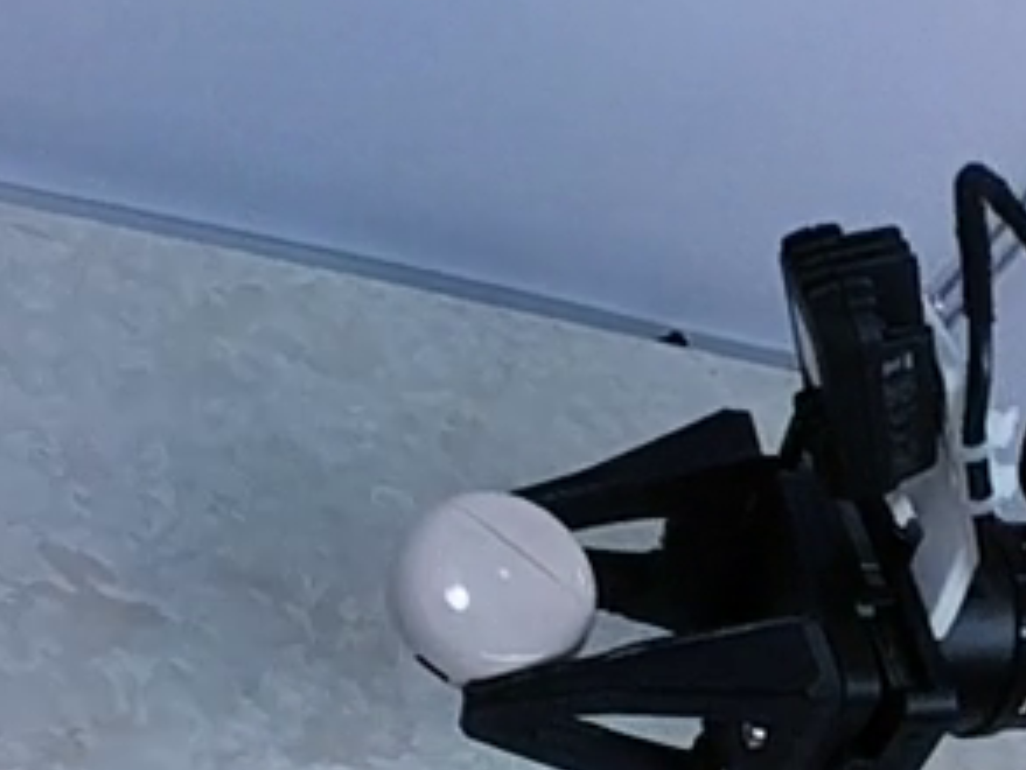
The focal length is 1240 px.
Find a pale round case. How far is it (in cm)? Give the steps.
Position in the image: (495, 582)
Edge pixels: (393, 607), (587, 558)
Apparent size = sqrt((587 - 393)^2 + (607 - 558)^2) = 200 px
Real size ≈ 4.8 cm
Depth = focal length * real size / apparent size = 1240 * 4.8 / 200 = 29.8 cm
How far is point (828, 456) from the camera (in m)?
0.256
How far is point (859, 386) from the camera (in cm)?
23.4
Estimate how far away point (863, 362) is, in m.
0.231
